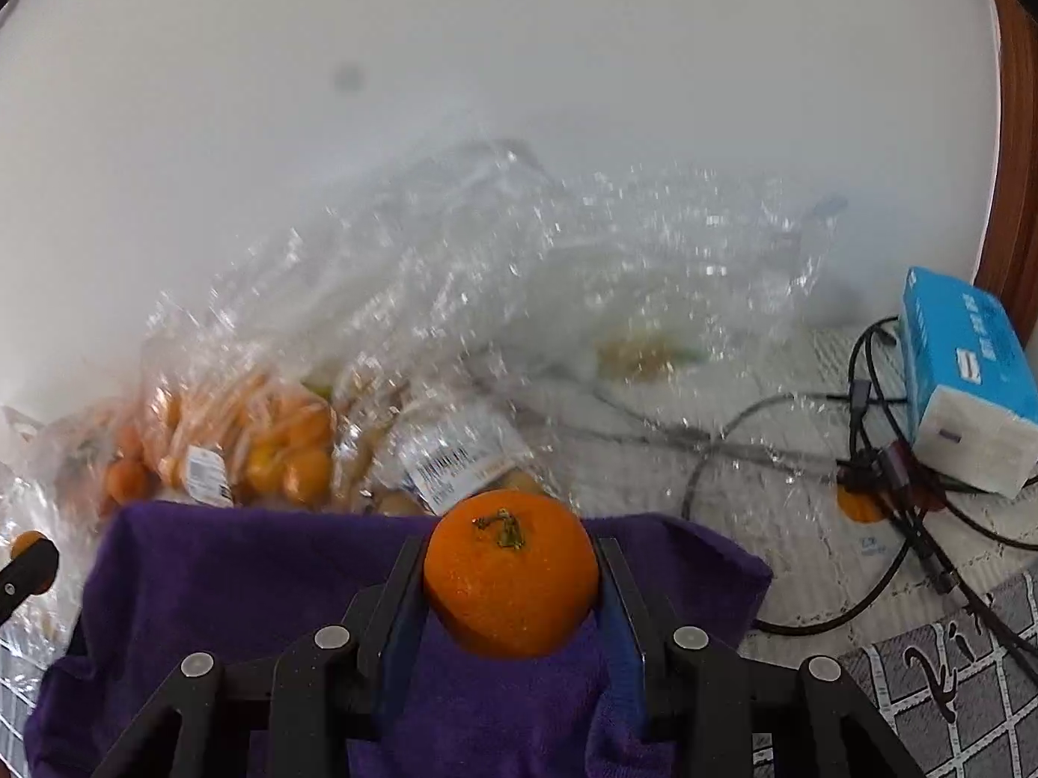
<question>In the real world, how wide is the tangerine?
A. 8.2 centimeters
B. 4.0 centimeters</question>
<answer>B.</answer>
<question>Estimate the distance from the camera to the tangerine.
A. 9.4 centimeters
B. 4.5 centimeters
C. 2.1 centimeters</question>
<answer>A.</answer>
